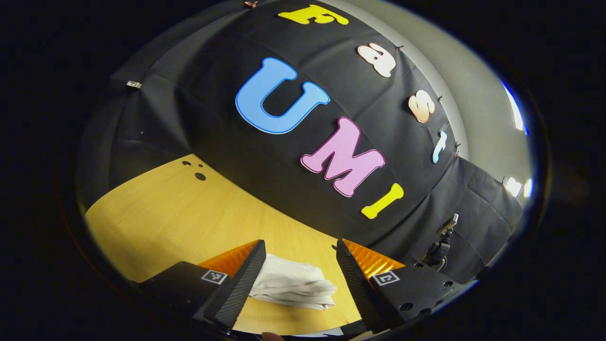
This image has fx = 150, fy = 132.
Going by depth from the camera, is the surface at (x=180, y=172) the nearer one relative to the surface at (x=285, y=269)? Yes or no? no
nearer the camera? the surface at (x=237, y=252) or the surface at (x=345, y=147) surface at (x=237, y=252)
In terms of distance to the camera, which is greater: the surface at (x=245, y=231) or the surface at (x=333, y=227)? surface at (x=333, y=227)
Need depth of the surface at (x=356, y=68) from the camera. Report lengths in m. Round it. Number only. 0.55
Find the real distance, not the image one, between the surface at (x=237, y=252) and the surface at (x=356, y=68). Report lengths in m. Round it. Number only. 0.87
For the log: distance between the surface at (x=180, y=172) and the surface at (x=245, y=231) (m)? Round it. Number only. 0.42
